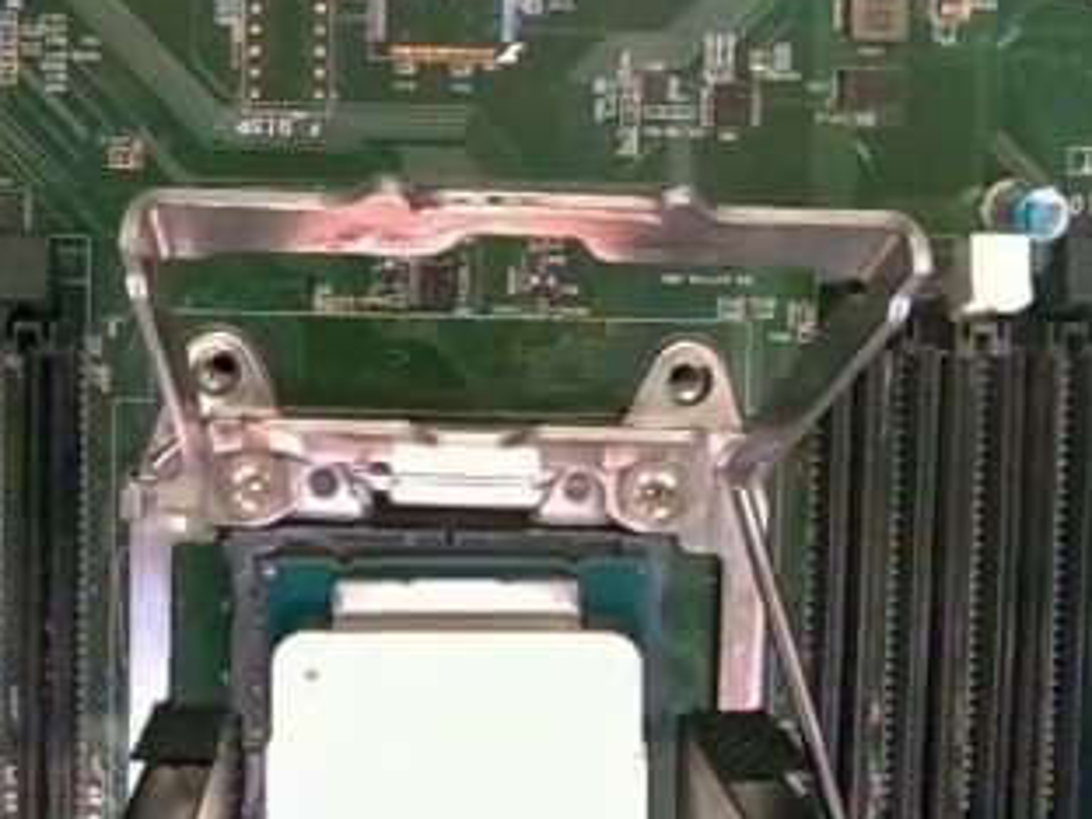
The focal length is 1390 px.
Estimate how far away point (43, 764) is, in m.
0.166
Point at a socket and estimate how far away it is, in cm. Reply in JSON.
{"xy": [453, 572], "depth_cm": 15.9}
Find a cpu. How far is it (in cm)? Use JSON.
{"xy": [453, 810], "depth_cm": 15.5}
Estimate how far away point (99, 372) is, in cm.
16.5
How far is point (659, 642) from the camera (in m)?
0.162
